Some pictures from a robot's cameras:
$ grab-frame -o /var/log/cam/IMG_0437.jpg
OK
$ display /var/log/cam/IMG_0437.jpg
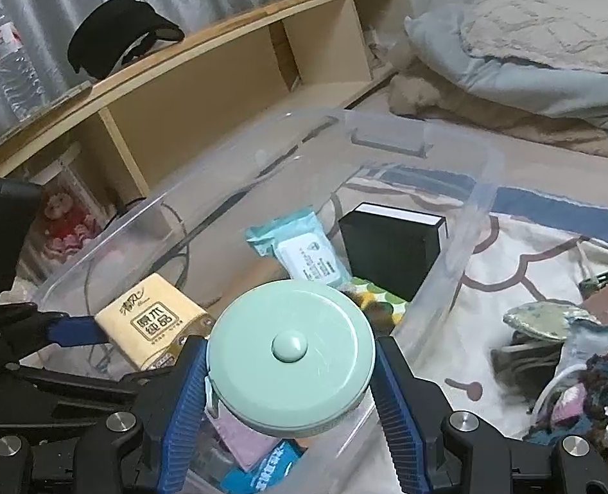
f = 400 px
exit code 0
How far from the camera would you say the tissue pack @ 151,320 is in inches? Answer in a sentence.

The tissue pack @ 151,320 sits about 8.4 in away.

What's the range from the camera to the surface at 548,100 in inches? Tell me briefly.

About 23.4 in.

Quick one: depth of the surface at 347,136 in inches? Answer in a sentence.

That's 17.1 in.

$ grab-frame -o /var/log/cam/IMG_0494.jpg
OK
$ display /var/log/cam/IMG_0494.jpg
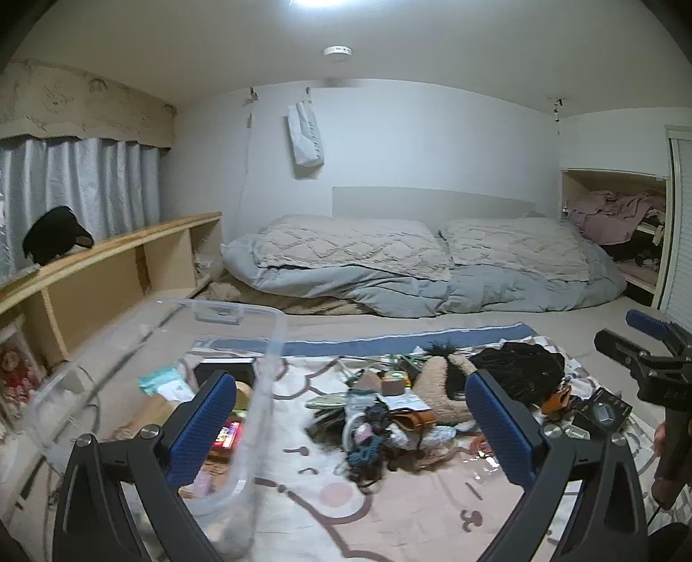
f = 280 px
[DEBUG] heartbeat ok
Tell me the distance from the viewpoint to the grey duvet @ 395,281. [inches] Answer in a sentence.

It's 35.0 in away.

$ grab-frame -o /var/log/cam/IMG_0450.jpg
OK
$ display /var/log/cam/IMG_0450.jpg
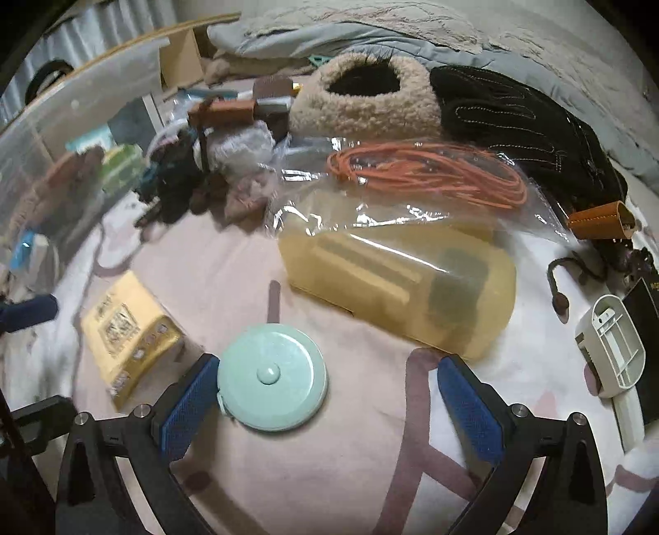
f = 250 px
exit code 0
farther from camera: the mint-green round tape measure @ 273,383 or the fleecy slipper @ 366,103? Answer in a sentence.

It would be the fleecy slipper.

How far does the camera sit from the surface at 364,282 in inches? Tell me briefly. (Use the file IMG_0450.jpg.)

Around 4.5 in.

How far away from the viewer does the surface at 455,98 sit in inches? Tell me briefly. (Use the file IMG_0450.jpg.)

Looks like 5.2 in.

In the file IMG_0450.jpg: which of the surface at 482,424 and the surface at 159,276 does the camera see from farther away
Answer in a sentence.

The farther one is the surface at 159,276.

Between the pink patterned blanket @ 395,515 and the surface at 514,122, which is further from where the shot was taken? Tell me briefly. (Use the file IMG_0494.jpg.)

Farther: the surface at 514,122

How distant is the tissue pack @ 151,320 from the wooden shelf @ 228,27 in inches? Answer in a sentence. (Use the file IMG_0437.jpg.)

It's about 23.4 in.

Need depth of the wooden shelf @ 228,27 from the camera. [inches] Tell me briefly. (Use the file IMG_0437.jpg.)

Approximately 24.3 in.

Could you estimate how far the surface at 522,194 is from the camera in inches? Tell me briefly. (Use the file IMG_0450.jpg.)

Somewhere near 4.2 in.

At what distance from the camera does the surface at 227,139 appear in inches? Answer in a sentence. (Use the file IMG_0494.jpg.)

It's roughly 44.9 in from the lens.

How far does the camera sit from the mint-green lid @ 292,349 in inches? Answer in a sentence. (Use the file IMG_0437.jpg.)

It's 4.3 in away.

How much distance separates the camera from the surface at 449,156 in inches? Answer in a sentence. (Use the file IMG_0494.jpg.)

The depth is 47.8 in.

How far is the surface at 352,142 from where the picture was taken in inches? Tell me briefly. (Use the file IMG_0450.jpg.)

Approximately 5.9 in.

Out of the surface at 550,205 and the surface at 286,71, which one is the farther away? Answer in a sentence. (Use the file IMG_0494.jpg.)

The surface at 550,205 is farther.

